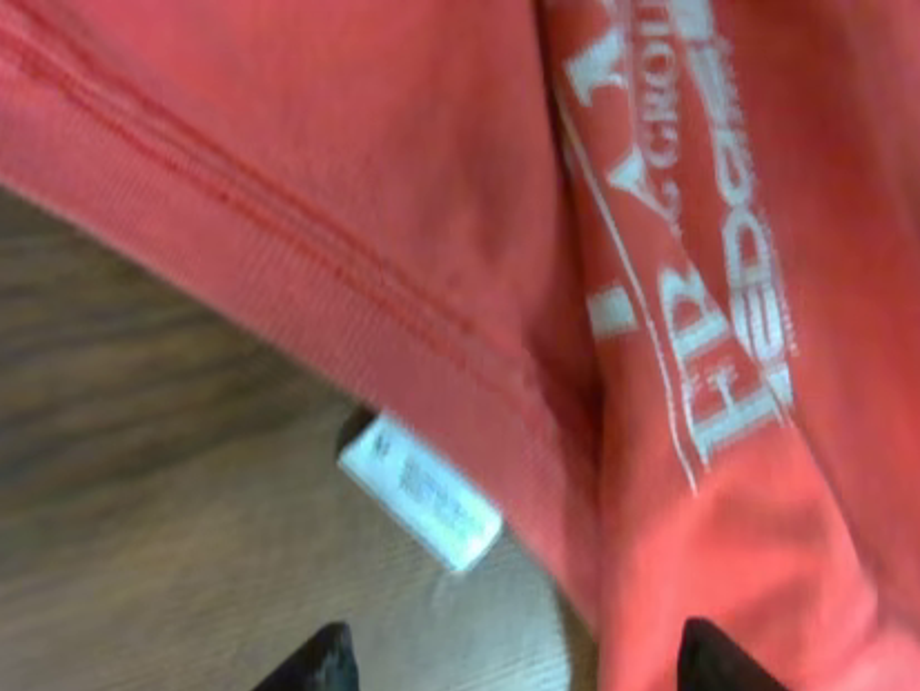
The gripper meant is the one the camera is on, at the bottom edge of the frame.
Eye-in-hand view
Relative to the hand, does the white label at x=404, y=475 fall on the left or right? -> left
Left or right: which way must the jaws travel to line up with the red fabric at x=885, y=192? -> right
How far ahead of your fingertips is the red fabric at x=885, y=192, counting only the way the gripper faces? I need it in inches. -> 5.1
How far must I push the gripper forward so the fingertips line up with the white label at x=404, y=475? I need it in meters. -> 0.045
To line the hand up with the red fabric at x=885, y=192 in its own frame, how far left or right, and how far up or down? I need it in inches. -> right 3.9 and up 1.5
